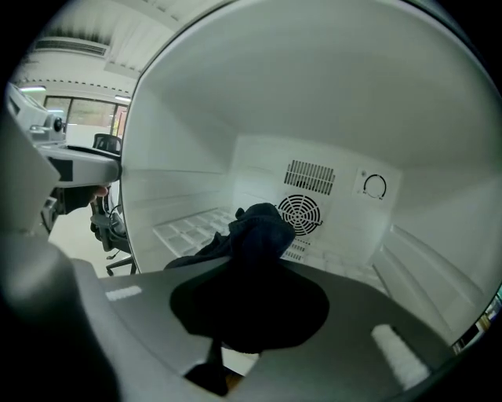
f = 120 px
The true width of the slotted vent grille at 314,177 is 4.6 cm.
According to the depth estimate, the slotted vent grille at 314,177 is 19.8 cm from the camera.
